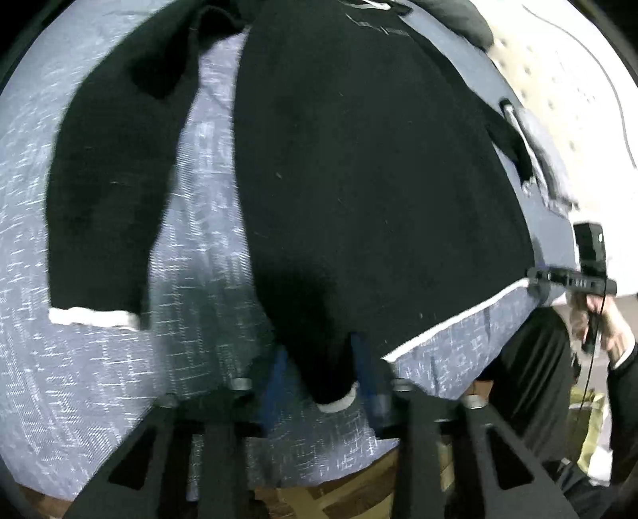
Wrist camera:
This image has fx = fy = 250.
Operator: Judging from the image, how far is the point at (365, 183) from the point at (388, 395)?
A) 8.9 centimeters
B) 13.9 centimeters
Robot: B
Operator: what depth is the point at (329, 282) at
A) 25.1 centimeters
B) 4.2 centimeters
C) 13.8 centimeters
D) 7.6 centimeters
Robot: C
Operator: depth of the point at (176, 361)
A) 11.1 centimeters
B) 20.1 centimeters
Robot: A
Operator: Need depth of the point at (350, 244) from the camera.
A) 14.9 centimeters
B) 29.8 centimeters
C) 21.1 centimeters
D) 42.3 centimeters
Robot: A
Operator: Give me the direct distance from the point at (350, 244) to the point at (329, 282).
A) 1.8 centimeters
B) 1.1 centimeters
C) 4.4 centimeters
D) 2.8 centimeters
Robot: D
Operator: depth of the point at (388, 395)
A) 7.1 centimeters
B) 1.6 centimeters
C) 4.3 centimeters
D) 2.7 centimeters
Robot: A
Operator: Find the depth of the point at (205, 157).
A) 22.7 centimeters
B) 64.4 centimeters
C) 38.2 centimeters
D) 13.4 centimeters
Robot: D
Operator: For this image, determine the depth of the point at (365, 183).
A) 8.4 centimeters
B) 16.4 centimeters
Robot: B
